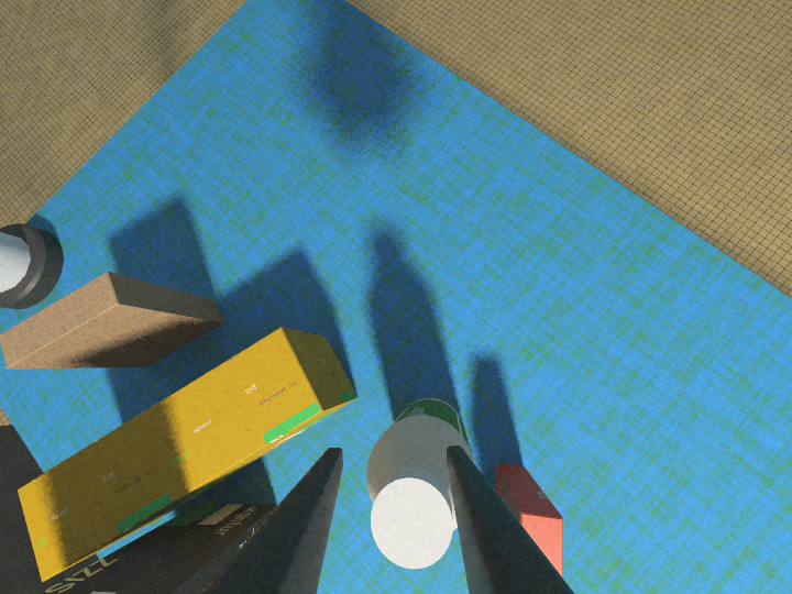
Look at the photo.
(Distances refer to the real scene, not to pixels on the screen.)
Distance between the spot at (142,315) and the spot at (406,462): 0.221 m
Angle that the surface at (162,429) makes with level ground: 0 degrees
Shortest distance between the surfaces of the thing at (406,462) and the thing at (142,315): 0.189 m
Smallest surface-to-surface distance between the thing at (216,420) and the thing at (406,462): 0.040 m
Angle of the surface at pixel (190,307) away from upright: 0 degrees
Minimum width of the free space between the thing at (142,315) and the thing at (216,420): 0.064 m
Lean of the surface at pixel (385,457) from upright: 24 degrees
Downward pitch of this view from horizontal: 77 degrees
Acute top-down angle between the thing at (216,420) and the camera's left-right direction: 31 degrees
